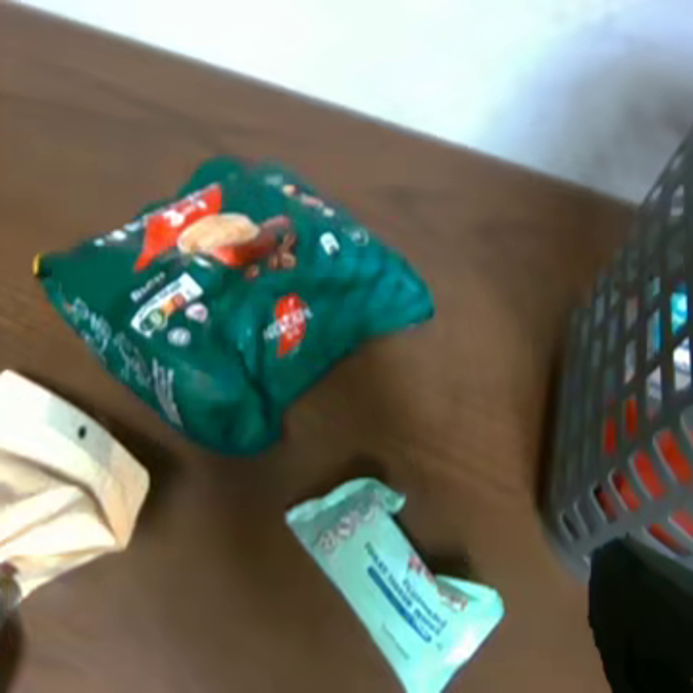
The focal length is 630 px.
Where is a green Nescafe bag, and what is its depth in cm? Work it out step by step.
Location: (237, 287)
Opposite edges: (119, 378), (334, 206)
Span in the image = √((334 − 119)² + (378 − 206)²) = 275 px
Real span ≈ 18.7 cm
Depth = focal length × real span ÷ span in the image = 630 × 18.7 ÷ 275 = 42.8 cm
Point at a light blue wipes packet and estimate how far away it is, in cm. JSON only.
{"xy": [430, 615], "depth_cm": 33.6}
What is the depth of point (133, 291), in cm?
38.2
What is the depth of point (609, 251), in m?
0.58
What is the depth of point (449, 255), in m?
0.55
